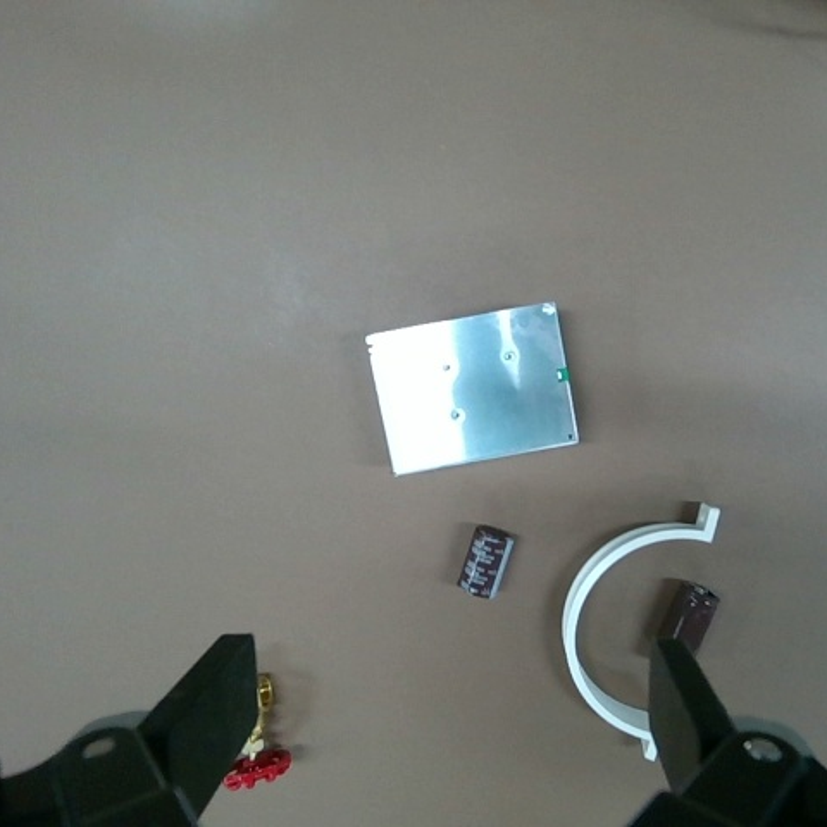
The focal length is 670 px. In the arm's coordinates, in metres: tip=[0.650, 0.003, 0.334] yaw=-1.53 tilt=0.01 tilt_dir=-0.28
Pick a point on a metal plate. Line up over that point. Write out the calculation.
Metal plate: pixel (476, 386)
Where the gripper would land: (480, 470)
Error right in the image ≈ -0.001 m
Error up in the image ≈ 0.064 m
Image right, in the arm's axes = (cos(yaw), sin(yaw)) = (cos(-1.53), sin(-1.53)) = (0.041, -0.999)
Image up, in the arm's axes = (-sin(yaw), cos(yaw)) = (0.999, 0.041)
Move = error right · image right + error up · image up = -0.001 · (0.041, -0.999) + 0.064 · (0.999, 0.041) = (0.064, 0.004) m
New position = tip + move = (0.650, 0.003) + (0.064, 0.004) = (0.714, 0.007) m
Distance to move = √(0.064² + 0.004²) = 0.064 m
Lined up before moving (within 0.02 m)? 0.064 ≥ 0.02, so no
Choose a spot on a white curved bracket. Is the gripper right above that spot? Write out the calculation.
White curved bracket: pixel (629, 719)
Where the gripper would land: (480, 470)
Error right in the image ≈ 0.110 m
Error up in the image ≈ -0.192 m
Image right, in the arm's axes = (cos(yaw), sin(yaw)) = (cos(-1.53), sin(-1.53)) = (0.041, -0.999)
Image up, in the arm's axes = (-sin(yaw), cos(yaw)) = (0.999, 0.041)
Move = error right · image right + error up · image up = 0.110 · (0.041, -0.999) + (-0.192) · (0.999, 0.041) = (-0.187, -0.118) m
New position = tip + move = (0.650, 0.003) + (-0.187, -0.118) = (0.463, -0.115) m
Distance to move = √((-0.187)² + (-0.118)²) = 0.221 m
Lined up (within 0.02 m)? 0.221 ≥ 0.02, so no
